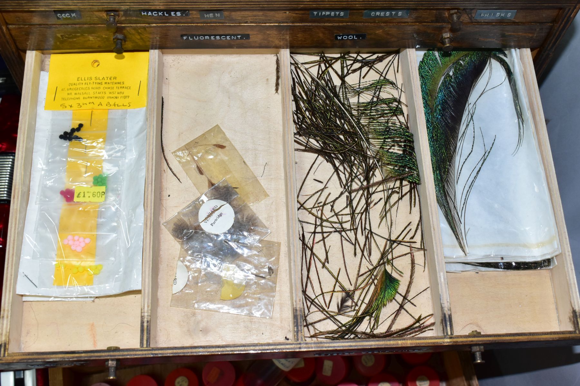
The red bottle cap at pixel (369,364): how wide?
0.024 m
So how long's the plastic zip bag at pixel (231,280)?
0.073 m
How wide is the clear plastic bag at pixel (84,224) where the fingers would close on it?
0.077 m
I'd like the distance from the camera to the iridescent green feather at pixel (450,113).
0.430 m
What is the true length of the yellow paper label at pixel (97,81), not its size in pixels?
0.070 m
